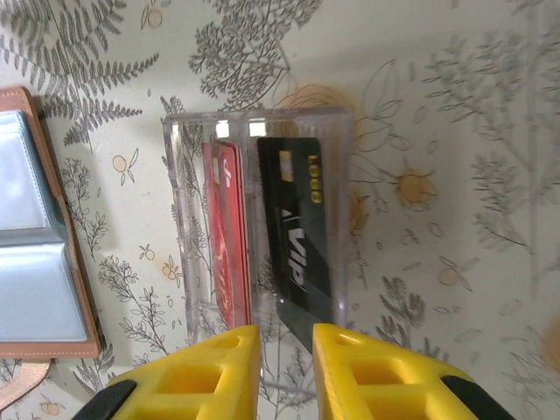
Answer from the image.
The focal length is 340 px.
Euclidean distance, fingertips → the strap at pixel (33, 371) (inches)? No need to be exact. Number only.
9
